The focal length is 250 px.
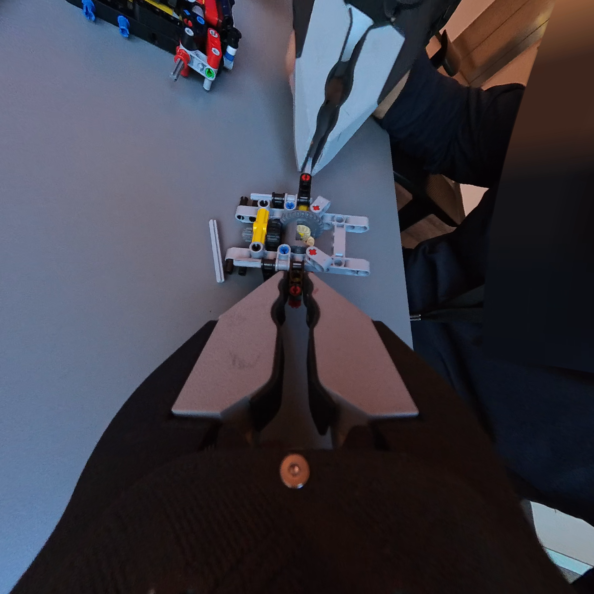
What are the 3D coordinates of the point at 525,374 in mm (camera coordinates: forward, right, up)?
(227, 208, -71)

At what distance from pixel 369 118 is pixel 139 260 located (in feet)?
1.132

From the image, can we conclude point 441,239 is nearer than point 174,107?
No

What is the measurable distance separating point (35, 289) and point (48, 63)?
117mm

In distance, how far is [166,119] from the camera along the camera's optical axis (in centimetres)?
15.4

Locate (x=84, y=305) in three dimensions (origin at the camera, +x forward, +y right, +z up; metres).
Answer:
(0.108, -0.092, -0.004)

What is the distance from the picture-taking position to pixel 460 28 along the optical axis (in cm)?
378.1

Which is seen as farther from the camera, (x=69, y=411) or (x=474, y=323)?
(x=474, y=323)

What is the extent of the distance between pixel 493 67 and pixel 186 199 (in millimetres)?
5906

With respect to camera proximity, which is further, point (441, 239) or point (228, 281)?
point (441, 239)

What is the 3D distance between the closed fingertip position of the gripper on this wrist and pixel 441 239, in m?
0.308

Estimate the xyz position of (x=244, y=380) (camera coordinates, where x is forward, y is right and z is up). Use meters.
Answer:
(0.072, -0.015, -0.024)

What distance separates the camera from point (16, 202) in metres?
0.104

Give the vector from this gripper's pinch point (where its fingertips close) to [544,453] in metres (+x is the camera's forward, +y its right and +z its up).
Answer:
(0.067, 0.219, -0.152)

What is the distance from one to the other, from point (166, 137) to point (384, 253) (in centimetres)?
21.2

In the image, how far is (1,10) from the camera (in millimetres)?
118

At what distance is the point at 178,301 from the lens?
0.429 feet

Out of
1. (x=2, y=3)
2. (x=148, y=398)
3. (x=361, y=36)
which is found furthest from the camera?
(x=361, y=36)

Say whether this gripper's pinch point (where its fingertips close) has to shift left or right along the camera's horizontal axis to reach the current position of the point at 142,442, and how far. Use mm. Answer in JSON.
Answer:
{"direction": "left", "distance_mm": 36}

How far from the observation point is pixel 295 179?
0.211 meters

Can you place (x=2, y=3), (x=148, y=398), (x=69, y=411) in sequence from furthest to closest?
(x=2, y=3) > (x=69, y=411) > (x=148, y=398)

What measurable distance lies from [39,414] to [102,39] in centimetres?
20.0

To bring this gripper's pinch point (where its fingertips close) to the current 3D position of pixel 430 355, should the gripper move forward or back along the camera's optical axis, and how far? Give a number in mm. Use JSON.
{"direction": "forward", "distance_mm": 147}

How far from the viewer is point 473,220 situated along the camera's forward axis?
1.077ft

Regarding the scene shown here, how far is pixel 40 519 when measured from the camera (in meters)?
0.086

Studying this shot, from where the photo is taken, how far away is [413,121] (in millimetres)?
322

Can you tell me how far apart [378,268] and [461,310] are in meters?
0.113
